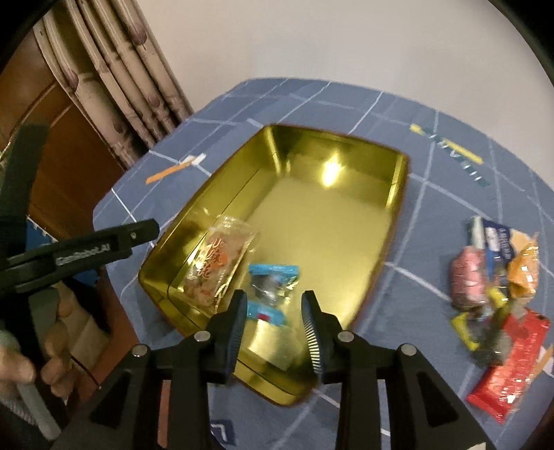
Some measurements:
As the crow flies, pixel column 430, row 326 to the gold tin box seen at column 332, row 242 is 0.121 metres.
The gold tin box seen at column 332, row 242 is at a depth of 0.193 metres.
The estimated distance from pixel column 255, row 153 to pixel column 289, row 267 is 0.147 metres.
The distance between the lens and pixel column 257, row 280 is 0.170 metres.
As the crow flies, pixel column 172, row 269 to pixel column 257, row 280 is 0.097 metres.
Between pixel column 289, row 267 and pixel column 162, row 157, the lens is nearest to pixel column 289, row 267.
